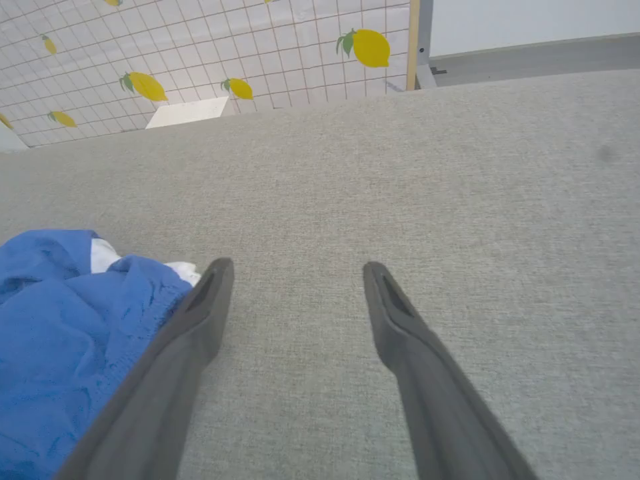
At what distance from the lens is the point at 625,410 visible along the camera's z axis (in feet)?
0.502

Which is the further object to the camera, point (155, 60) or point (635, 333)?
point (155, 60)

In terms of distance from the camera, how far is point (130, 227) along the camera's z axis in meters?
0.266

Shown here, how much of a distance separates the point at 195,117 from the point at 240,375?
0.802 metres

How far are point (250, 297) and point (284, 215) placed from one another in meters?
0.070

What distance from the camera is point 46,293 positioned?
0.167m

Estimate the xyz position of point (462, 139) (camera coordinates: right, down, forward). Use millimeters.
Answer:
(115, -82, 277)

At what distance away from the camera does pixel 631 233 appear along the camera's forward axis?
0.203m

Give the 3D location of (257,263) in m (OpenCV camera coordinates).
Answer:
(-0.042, 0.016, 0.224)

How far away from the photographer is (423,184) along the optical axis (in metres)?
0.249

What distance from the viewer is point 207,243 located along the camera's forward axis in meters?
0.242

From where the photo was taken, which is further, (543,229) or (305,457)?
(543,229)

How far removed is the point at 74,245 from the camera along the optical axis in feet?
0.651

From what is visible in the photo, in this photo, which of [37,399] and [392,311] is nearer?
[392,311]

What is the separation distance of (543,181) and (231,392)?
24.2 centimetres

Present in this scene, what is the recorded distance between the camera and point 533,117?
28.3 centimetres

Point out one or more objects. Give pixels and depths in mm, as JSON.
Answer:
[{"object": "garment", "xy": [13, 353], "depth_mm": 150}]

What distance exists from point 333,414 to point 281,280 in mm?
83
